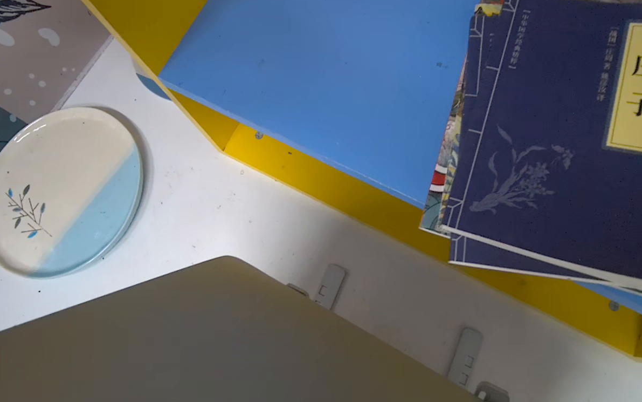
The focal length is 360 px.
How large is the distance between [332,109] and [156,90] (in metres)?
0.31

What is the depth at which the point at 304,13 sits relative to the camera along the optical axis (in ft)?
1.10

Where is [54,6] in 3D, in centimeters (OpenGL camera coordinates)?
(-36.0, 24.4, -55.7)

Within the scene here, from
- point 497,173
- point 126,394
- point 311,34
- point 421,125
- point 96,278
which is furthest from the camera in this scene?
point 96,278

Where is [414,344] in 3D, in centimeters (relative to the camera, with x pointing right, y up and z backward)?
(10.0, -14.1, -36.4)

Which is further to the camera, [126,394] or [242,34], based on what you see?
[242,34]

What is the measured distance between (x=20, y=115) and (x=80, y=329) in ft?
1.84

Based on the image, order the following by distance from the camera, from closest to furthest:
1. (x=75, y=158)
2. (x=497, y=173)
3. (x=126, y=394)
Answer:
(x=126, y=394), (x=497, y=173), (x=75, y=158)

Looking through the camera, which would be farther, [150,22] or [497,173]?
[150,22]

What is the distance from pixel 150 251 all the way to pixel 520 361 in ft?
1.41

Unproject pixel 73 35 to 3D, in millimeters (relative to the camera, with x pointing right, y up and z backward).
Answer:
(-357, 222, -589)

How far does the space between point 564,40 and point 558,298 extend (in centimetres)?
23.0

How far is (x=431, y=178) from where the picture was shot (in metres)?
0.27

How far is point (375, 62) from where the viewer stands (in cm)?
30.8

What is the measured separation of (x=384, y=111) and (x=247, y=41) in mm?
137

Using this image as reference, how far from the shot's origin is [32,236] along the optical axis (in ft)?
1.54

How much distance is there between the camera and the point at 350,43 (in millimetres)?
318

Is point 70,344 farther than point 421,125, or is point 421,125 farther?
point 421,125

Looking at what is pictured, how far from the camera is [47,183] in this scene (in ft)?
1.61

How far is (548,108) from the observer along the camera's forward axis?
241 mm

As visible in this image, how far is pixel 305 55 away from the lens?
0.32 meters

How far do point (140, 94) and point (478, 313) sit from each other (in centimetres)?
49.8

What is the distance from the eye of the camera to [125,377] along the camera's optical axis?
13.1 cm
